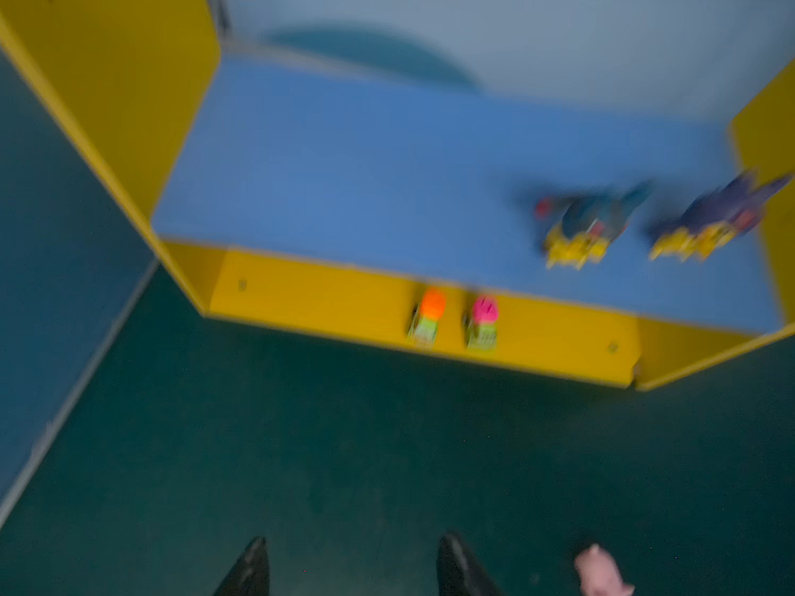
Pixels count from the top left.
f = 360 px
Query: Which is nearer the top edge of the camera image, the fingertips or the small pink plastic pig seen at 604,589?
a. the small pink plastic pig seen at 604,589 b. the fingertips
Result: b
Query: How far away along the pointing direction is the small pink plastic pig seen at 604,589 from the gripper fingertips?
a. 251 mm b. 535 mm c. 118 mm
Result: c
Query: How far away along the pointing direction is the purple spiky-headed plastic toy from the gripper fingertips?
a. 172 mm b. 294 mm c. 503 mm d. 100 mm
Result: a
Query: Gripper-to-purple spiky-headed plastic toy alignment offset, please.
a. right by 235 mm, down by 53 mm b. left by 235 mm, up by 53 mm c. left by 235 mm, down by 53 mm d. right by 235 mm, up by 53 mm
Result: d
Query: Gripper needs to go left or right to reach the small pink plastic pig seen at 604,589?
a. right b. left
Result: a
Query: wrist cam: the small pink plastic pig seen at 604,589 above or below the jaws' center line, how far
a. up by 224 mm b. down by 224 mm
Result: b
